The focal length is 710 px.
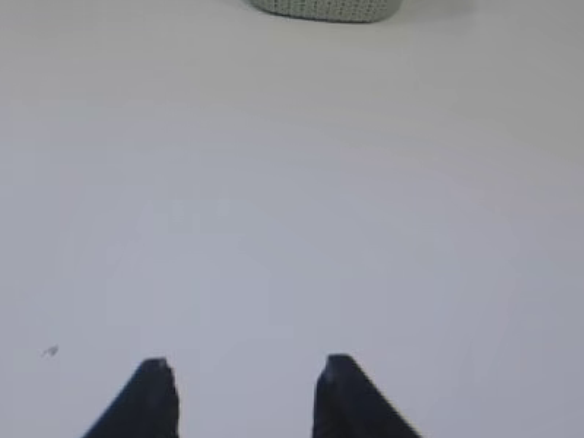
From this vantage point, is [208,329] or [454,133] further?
[454,133]

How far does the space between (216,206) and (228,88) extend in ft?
0.360

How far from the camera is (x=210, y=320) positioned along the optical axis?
1.250 feet

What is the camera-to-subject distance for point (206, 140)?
46.6 cm

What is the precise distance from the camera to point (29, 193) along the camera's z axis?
1.387ft

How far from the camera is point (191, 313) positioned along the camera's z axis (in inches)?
15.05

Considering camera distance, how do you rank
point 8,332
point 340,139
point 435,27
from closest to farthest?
point 8,332 → point 340,139 → point 435,27

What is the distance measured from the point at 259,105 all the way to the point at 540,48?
229 mm

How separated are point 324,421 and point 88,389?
271 millimetres

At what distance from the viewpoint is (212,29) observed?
1.782 feet

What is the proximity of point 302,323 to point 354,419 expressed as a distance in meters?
0.293

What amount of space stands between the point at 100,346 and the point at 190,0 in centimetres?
31.1

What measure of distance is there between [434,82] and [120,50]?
0.749 feet

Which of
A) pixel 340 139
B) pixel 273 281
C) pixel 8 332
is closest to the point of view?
pixel 8 332

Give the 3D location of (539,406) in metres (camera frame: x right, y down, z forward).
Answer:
(0.124, 0.094, 0.370)

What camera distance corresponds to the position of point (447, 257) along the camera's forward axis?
424mm

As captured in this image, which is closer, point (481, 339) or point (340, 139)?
point (481, 339)

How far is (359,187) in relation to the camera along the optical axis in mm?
453

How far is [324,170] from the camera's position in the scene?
460 mm

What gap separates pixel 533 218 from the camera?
45.1 cm

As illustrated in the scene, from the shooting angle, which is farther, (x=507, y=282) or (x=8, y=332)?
(x=507, y=282)

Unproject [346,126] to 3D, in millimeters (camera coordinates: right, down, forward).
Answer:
(37, -63, 488)

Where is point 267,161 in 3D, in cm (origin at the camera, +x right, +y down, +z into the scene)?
(-1.6, -3.7, 46.0)
